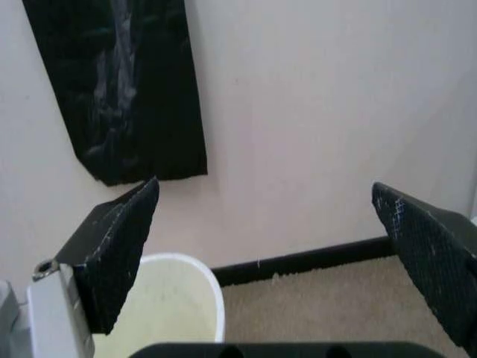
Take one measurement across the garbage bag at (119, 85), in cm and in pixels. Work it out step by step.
Real size ~ 31.7 cm
Edge pixels: (56, 96), (194, 74)
Size in pixels = sqrt((194 - 56)**2 + (96 - 74)**2) = 140 px
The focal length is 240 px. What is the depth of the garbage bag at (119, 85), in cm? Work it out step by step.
Distance = focal length * real size / size in pixels = 240 * 31.7 / 140 = 54.3 cm
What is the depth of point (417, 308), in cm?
55.5
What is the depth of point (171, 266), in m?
0.424
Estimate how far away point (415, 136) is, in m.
0.587
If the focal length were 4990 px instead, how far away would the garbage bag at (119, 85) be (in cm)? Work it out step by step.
Distance = focal length * real size / size in pixels = 4990 * 31.7 / 140 = 1129.9 cm
